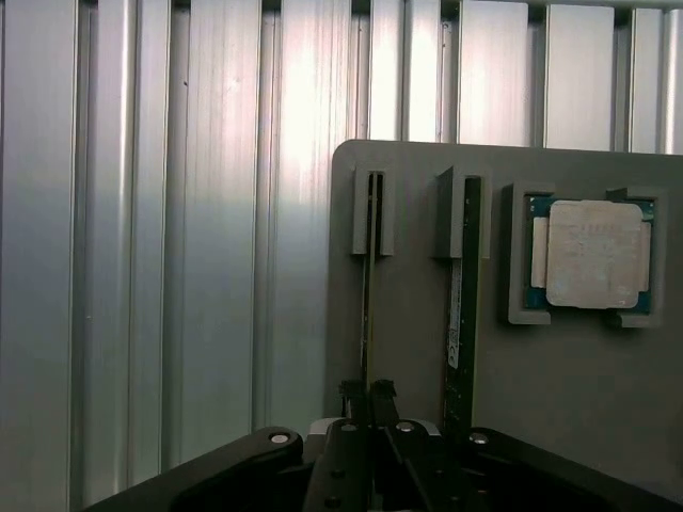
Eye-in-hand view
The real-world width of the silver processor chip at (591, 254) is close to 1.6 in.
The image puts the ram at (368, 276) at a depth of 6.5 in.
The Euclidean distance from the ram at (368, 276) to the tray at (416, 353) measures 1.6 in.
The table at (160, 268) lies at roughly 7.2 in from the camera.
